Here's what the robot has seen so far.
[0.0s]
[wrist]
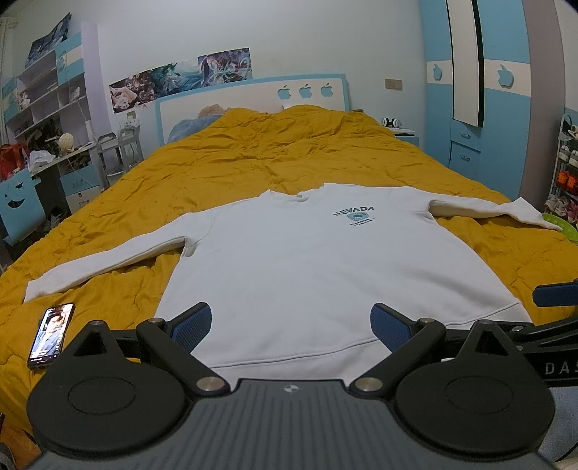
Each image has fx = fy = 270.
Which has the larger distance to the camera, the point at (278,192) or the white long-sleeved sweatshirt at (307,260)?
the point at (278,192)

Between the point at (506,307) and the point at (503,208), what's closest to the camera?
the point at (506,307)

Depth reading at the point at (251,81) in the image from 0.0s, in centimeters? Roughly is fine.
182 centimeters

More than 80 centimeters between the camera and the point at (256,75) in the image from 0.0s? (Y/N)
Y

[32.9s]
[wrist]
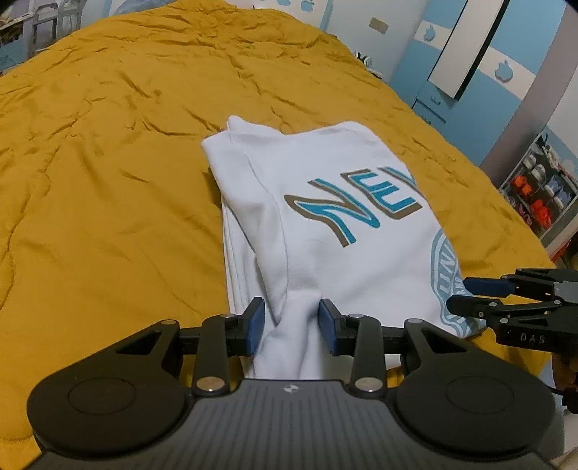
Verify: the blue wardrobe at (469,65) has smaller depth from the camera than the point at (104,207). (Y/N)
N

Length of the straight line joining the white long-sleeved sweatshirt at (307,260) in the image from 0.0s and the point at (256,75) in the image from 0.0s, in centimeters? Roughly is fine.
197 centimeters

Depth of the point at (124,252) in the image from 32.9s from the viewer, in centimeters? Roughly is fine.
16 centimeters

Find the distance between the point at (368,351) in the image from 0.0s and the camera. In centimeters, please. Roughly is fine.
25 centimeters

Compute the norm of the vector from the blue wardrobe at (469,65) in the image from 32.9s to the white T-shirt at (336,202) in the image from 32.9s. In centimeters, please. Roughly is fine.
183 centimeters

